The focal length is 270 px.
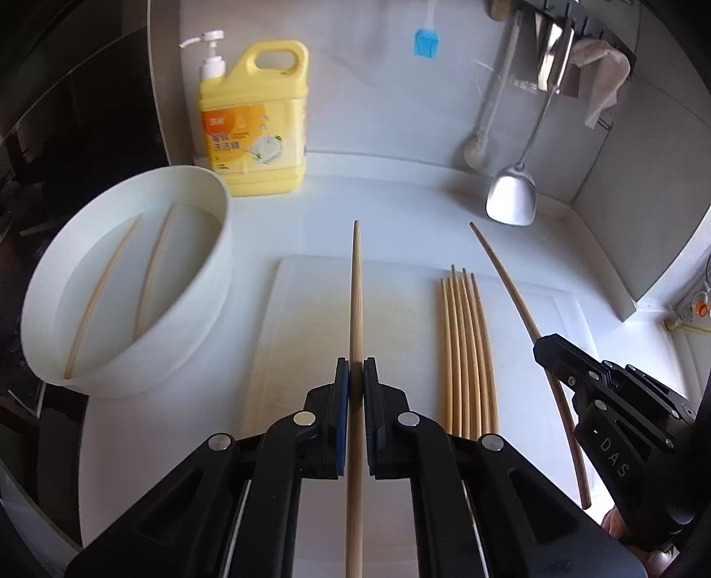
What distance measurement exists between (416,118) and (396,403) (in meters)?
0.402

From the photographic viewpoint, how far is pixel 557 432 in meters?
0.183

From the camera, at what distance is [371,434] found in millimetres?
74

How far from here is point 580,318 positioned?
27.3 cm

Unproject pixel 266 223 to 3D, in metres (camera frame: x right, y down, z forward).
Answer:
(-0.112, -0.092, 0.321)

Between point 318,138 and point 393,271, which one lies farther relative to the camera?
point 318,138

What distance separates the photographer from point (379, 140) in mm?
371

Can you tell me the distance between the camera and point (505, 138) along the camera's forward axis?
0.341m

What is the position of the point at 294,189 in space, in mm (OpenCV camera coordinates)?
(-88, -154, 363)

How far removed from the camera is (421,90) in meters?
0.301

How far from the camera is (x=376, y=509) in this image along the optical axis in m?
0.147

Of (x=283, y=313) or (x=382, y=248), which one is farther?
(x=382, y=248)

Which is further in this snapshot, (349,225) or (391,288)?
(349,225)

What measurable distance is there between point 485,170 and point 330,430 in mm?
467

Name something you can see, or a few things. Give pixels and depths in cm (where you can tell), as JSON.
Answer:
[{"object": "blue silicone brush", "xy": [426, 42]}, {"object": "wooden chopstick", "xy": [355, 293], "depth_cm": 16.3}, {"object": "white bowl", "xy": [200, 311], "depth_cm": 18.2}, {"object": "yellow dish-soap bottle", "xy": [253, 119], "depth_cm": 25.7}, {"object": "white cutting board", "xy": [310, 320], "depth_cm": 23.3}, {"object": "metal spatula", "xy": [510, 200], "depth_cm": 35.0}]

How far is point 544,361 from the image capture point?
0.131 meters

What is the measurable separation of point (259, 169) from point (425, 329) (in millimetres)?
285

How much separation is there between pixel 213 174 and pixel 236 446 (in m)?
0.277
